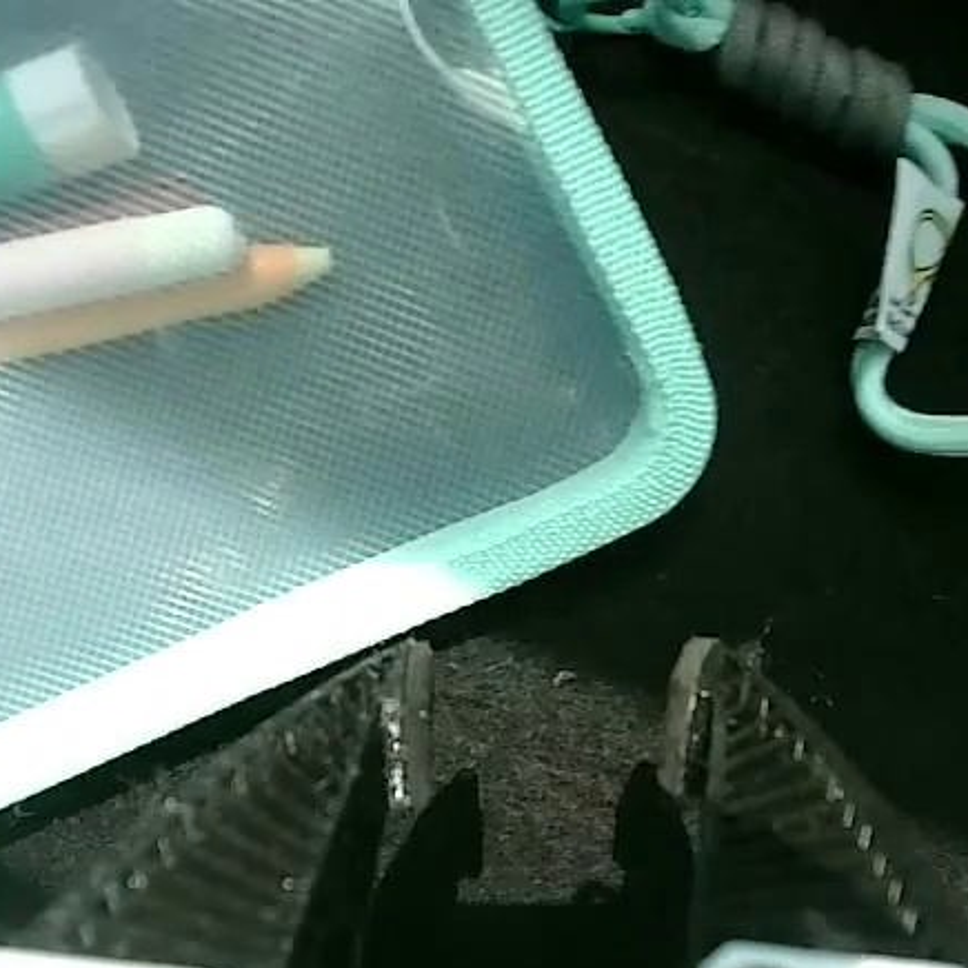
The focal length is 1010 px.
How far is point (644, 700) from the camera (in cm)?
19.0
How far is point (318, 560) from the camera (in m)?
0.187
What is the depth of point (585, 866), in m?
0.192
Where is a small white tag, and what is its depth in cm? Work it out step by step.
Location: (926, 212)
Edges: (892, 348), (930, 183)
Size in pixels = sqrt((930 - 892)^2 + (348 - 183)^2) = 169 px
Real size ≈ 2.9 cm
Depth = focal length * real size / size in pixels = 1010 * 2.9 / 169 = 17.3 cm
